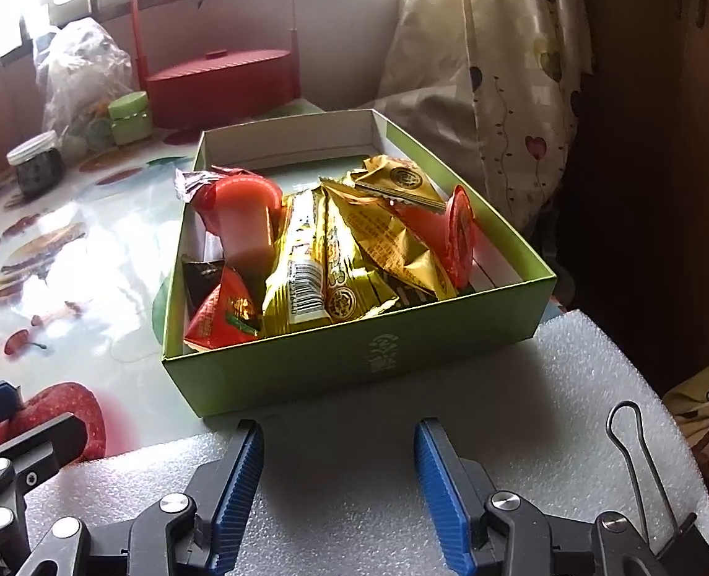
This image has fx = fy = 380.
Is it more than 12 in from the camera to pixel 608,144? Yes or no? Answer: Yes.
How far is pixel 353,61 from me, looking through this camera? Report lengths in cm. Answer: 66.5
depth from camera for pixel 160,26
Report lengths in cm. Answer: 47.0
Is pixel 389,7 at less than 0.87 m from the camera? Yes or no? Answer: Yes.
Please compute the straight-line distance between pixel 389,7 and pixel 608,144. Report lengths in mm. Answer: 513
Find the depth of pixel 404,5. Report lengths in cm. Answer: 60.0
